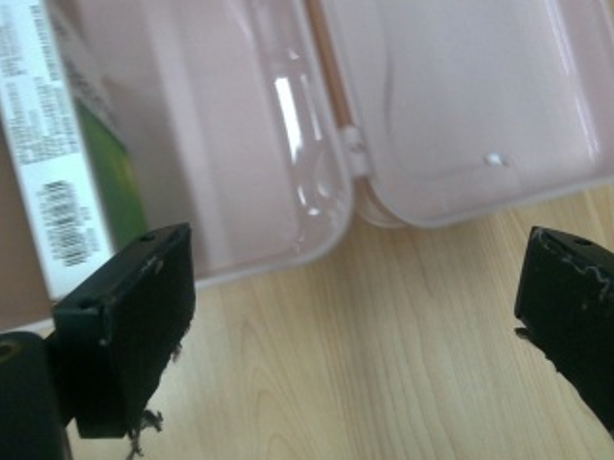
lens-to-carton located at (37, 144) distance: 17.7 cm
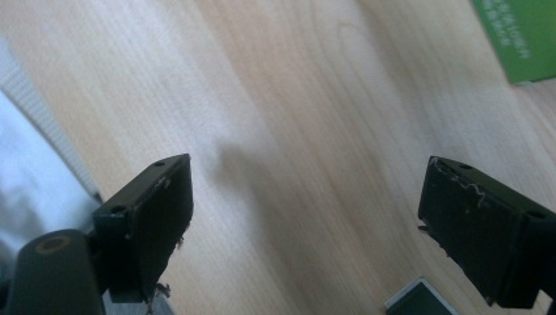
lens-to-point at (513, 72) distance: 11.0 cm
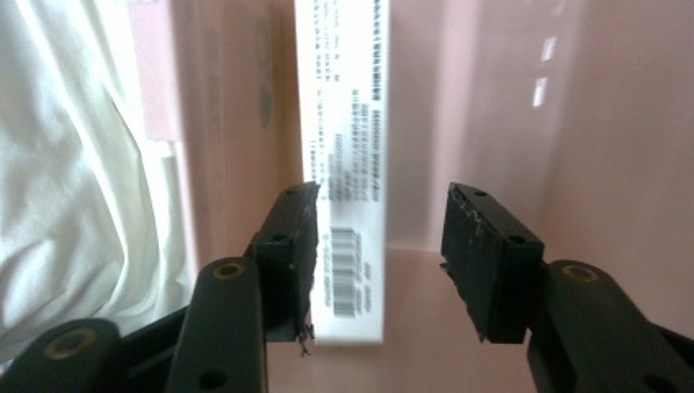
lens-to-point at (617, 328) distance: 5.6 cm
